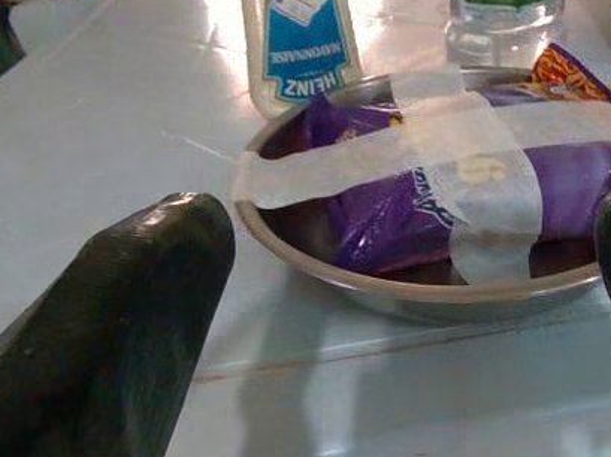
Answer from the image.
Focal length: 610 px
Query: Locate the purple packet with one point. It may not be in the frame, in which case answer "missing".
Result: (489, 185)
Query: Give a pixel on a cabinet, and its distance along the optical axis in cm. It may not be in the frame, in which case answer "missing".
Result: missing
